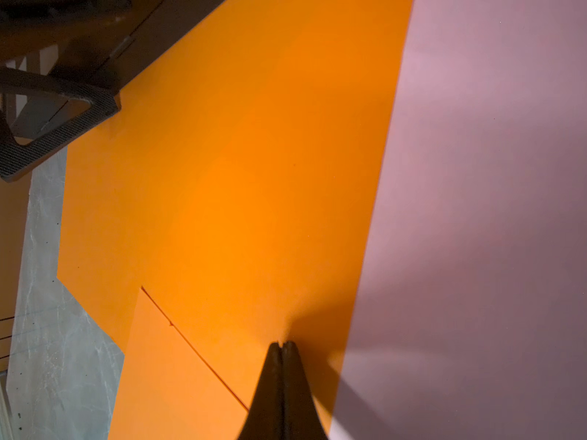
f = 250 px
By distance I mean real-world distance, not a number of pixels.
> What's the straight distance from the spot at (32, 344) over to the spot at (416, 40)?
Somewhere around 46.9 cm.
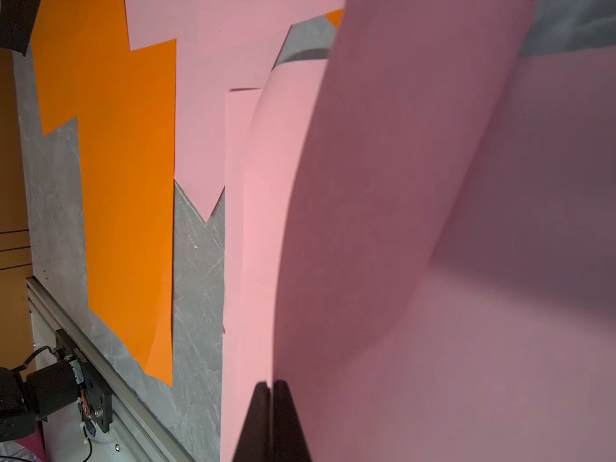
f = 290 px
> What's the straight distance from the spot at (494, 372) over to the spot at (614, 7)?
Somewhere around 12.9 cm.
